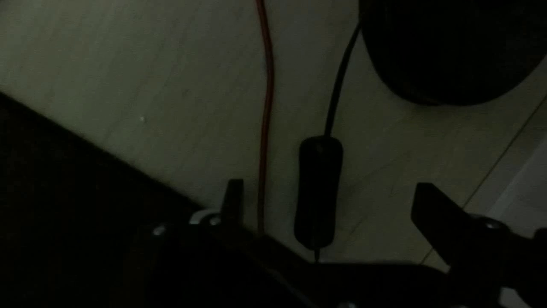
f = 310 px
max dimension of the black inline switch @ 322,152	7 cm.
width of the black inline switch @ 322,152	2 cm.
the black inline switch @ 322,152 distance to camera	16 cm.
